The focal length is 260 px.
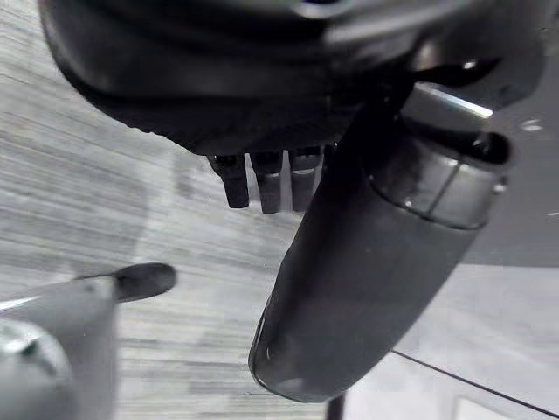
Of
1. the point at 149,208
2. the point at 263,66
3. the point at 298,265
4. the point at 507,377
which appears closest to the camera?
the point at 263,66

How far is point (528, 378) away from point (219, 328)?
60.3 cm

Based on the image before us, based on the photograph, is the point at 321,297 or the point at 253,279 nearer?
the point at 321,297

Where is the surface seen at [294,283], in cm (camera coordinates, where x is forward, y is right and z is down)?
(7.2, 0.1, 1.7)

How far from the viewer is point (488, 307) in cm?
49.8

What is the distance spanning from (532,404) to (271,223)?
609mm

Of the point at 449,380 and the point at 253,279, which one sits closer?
the point at 449,380

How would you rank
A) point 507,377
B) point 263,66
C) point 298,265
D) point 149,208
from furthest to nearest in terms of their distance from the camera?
1. point 149,208
2. point 507,377
3. point 298,265
4. point 263,66

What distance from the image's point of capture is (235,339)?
2.192 ft

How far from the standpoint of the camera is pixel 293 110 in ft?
0.213

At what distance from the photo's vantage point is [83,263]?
509 millimetres

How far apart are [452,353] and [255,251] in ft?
1.591

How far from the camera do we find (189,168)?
1.996 ft

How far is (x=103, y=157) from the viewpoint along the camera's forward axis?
0.527 m

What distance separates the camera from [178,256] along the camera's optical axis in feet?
1.950

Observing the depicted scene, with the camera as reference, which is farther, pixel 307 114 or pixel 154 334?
pixel 154 334

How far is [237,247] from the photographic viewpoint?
0.668m

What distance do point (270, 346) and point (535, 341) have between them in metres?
0.555

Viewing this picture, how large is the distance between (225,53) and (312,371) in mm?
90

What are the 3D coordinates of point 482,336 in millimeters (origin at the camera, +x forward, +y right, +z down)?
(494, 355, 216)

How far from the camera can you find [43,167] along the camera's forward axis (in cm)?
48.2

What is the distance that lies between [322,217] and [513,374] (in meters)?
0.587

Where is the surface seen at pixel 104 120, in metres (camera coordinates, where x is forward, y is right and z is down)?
(0.529, -0.375, -0.199)
